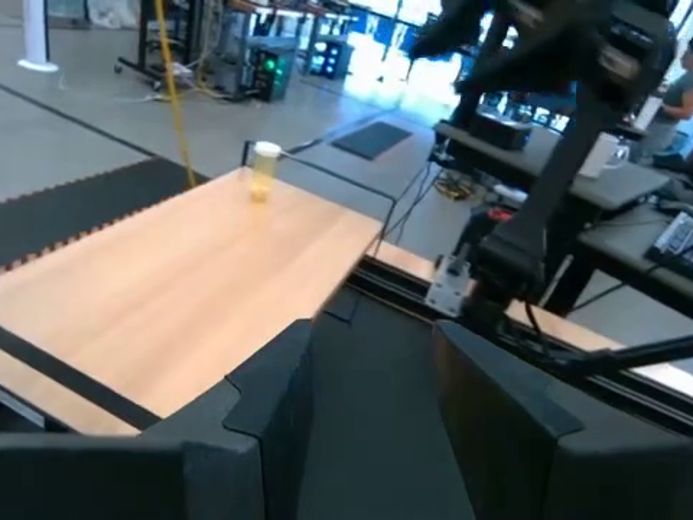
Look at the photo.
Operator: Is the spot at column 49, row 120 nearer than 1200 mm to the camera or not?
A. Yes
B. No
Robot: B
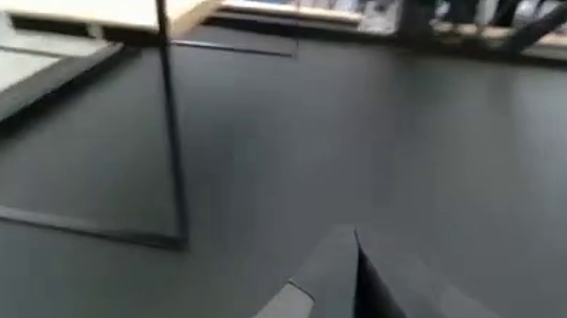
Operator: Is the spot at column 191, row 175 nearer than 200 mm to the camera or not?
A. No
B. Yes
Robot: A
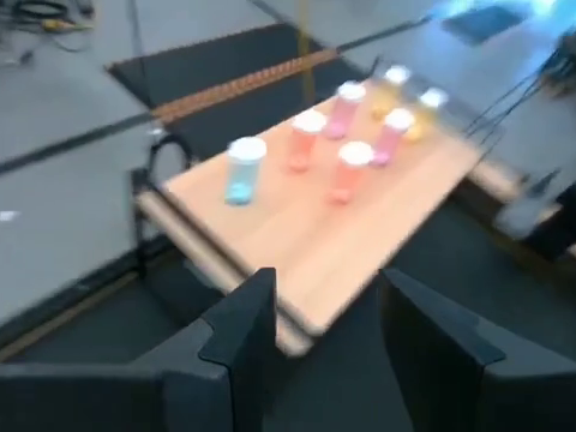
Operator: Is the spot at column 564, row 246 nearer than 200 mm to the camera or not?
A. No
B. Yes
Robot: A
